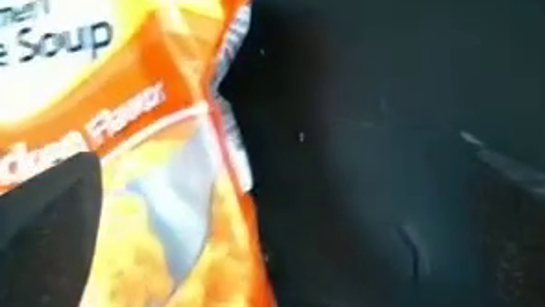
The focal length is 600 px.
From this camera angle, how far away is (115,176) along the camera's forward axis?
0.136 meters

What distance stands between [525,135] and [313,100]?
0.175 feet

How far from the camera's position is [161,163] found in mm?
133

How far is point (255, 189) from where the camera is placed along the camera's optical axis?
0.167m

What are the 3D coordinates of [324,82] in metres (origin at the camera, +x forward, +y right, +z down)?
(0.164, 0.014, -0.020)

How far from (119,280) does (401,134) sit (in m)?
0.077

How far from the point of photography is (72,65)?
0.457 feet

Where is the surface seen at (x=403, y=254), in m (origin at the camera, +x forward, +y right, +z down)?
(0.154, 0.032, 0.024)

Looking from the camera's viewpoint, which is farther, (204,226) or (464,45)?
(464,45)

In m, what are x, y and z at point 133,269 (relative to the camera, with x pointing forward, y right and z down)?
(0.134, -0.030, 0.025)

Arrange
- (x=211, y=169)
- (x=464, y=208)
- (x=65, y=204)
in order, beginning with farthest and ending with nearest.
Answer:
(x=464, y=208) > (x=211, y=169) > (x=65, y=204)

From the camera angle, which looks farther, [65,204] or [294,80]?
[294,80]

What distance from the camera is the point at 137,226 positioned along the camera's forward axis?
0.134 meters

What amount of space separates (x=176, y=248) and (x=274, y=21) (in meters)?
0.073

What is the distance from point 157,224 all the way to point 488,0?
0.098 metres

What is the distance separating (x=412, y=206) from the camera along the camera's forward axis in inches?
6.07

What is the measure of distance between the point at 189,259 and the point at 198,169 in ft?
0.063

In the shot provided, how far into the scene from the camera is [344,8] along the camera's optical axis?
0.164 metres

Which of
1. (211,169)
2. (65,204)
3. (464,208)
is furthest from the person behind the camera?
(464,208)

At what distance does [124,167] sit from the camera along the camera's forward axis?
135 millimetres

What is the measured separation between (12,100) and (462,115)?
112mm

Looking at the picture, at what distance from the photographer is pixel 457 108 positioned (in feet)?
0.501

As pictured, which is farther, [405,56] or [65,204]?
[405,56]
